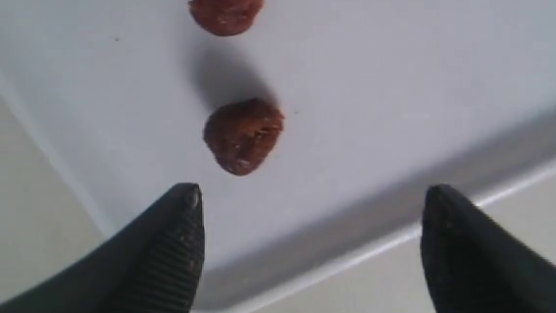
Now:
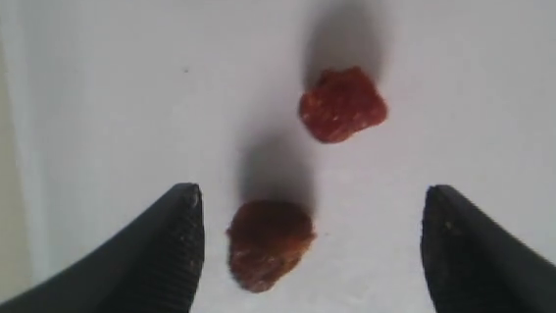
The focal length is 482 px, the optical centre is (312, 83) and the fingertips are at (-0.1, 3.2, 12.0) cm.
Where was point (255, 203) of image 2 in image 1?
[219, 112]
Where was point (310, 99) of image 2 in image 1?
[196, 7]
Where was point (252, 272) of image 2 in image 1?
[235, 158]
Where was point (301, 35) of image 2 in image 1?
out of view
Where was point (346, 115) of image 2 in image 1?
[232, 5]
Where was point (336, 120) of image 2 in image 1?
[224, 12]
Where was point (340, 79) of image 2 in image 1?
out of view
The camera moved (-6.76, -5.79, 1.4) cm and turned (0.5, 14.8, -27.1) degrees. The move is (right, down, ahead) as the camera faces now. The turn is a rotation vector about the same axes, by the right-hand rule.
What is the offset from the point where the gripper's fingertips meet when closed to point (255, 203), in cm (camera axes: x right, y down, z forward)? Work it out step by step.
In image 1: (219, 112)
Lens distortion: small
Corrected for the turn = (219, 112) rotated by (-0.5, -14.8, 27.1) degrees = (80, 38)
Parallax in x = 80 - 255 = -175 px
Pixels from centre = 80 - 312 = -232 px
Depth = (focal length * move right - pixels from centre * move ahead) / parallax = (482 * (-6.76) - (-232) * 1.4) / (-175) = (-3258.32 - (-324.8)) / (-175) = -2933.52 / (-175) = 16.8 cm
Right of the camera = (x - centre x) * depth / focal length = (255 - 312) * 16.8 / 482 = -2.0 cm
Down from the camera = (y - centre y) * depth / focal length = (203 - 83) * 16.8 / 482 = 4.2 cm
From the fingertips = (right, down, depth) - fingertips = (-2.0, 4.2, 16.8) - (-0.1, 3.2, 12.0) = (-1.9, 1.0, 4.8) cm
Would the fingertips close on that exact spot? no
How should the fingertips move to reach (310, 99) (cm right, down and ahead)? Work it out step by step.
In image 1: (196, 7)
Lens distortion: small
Corrected for the turn = (196, 7) rotated by (-0.5, -14.8, 27.1) degrees = (111, -75)
Parallax in x = 111 - 310 = -199 px
Pixels from centre = 111 - 312 = -201 px
Depth = (focal length * move right - pixels from centre * move ahead) / parallax = (482 * (-6.76) - (-201) * 1.4) / (-199) = (-3258.32 - (-281.4)) / (-199) = -2976.92 / (-199) = 15.0 cm
Right of the camera = (x - centre x) * depth / focal length = (310 - 312) * 15.0 / 482 = -0.1 cm
Down from the camera = (y - centre y) * depth / focal length = (99 - 83) * 15.0 / 482 = 0.5 cm
From the fingertips = (right, down, depth) - fingertips = (-0.1, 0.5, 15.0) - (-0.1, 3.2, 12.0) = (0.0, -2.7, 3.0) cm
Would the fingertips close on that exact spot? no
